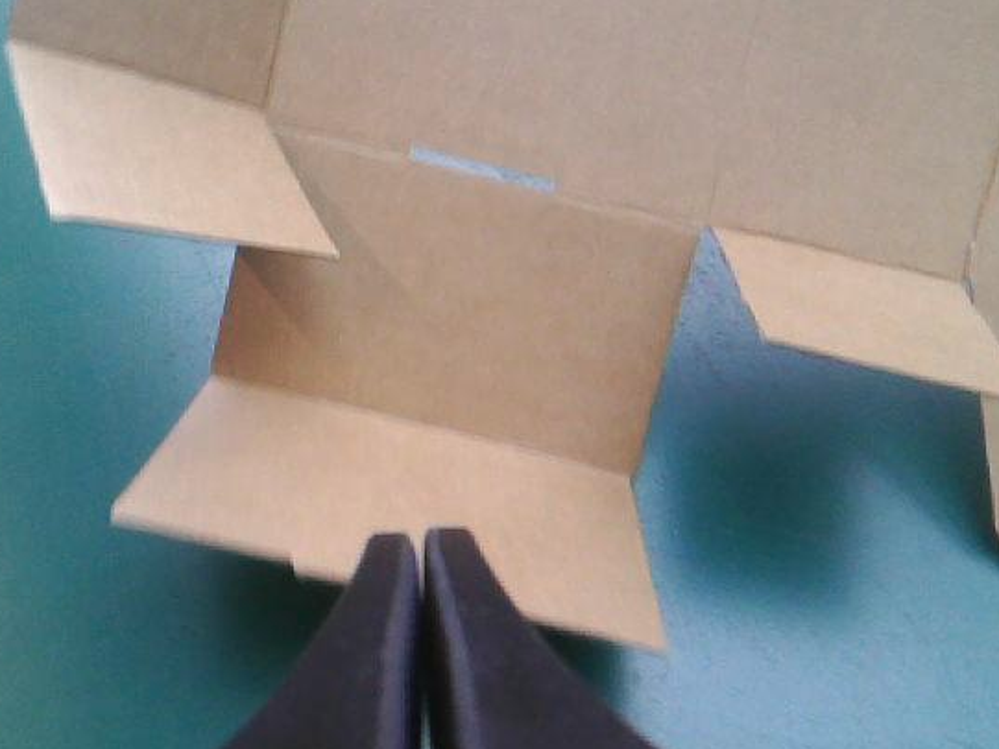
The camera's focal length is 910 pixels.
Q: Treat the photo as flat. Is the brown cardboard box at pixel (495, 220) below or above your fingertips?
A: Above.
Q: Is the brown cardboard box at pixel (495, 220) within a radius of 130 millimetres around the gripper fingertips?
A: No.
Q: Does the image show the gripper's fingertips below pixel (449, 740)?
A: No.
